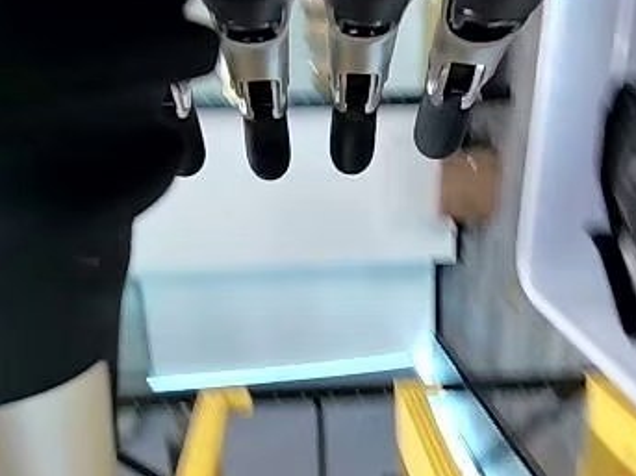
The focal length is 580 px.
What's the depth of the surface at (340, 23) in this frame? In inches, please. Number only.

5.5

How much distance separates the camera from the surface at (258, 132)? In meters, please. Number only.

0.186

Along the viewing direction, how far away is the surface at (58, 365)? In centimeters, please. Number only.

6.3

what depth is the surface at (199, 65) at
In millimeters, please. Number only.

65

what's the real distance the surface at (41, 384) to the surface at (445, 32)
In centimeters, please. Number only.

10.6

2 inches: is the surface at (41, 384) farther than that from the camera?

yes

